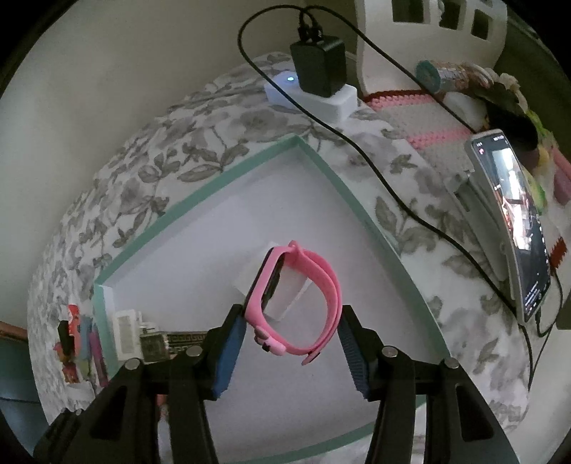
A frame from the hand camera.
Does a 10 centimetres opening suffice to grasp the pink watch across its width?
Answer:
Yes
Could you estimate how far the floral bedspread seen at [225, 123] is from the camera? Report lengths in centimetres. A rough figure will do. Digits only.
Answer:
25
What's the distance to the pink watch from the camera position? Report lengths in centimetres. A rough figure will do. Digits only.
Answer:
13
